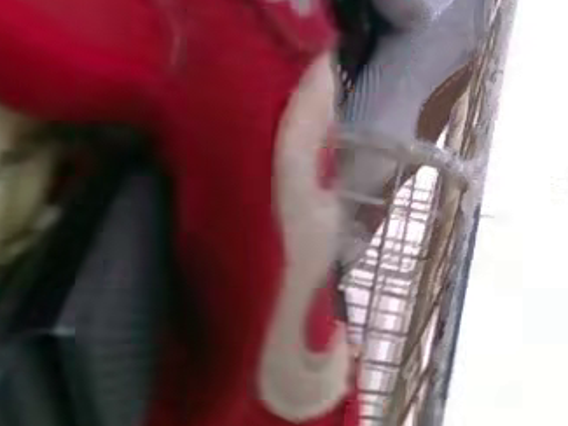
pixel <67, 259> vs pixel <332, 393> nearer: Pixel <67, 259>
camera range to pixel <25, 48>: 6.7cm
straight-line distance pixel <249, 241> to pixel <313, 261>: 1.2cm
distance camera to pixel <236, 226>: 8.4cm
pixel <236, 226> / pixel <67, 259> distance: 2.2cm
